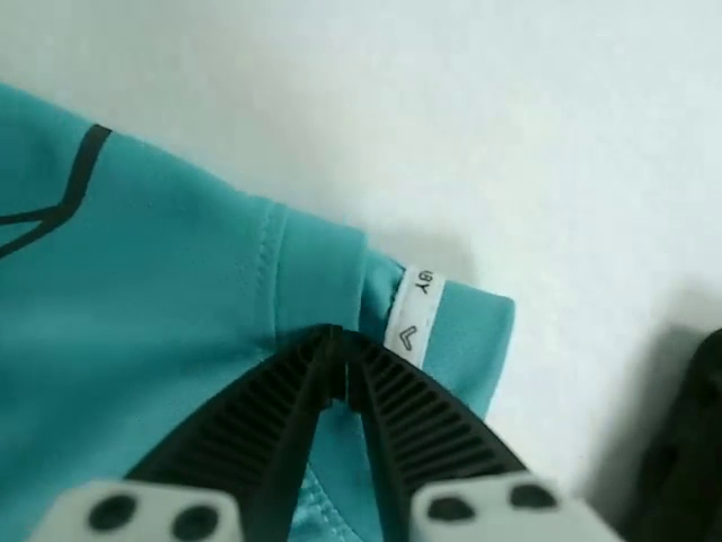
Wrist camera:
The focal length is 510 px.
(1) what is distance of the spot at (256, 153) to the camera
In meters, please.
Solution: 0.129 m
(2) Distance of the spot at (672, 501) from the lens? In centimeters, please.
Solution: 13.8 cm
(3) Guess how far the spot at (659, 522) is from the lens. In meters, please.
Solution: 0.138 m
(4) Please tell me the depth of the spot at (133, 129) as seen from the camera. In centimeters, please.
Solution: 12.6 cm
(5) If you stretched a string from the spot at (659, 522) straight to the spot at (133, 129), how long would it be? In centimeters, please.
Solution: 17.2 cm
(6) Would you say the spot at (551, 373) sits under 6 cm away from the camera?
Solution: no
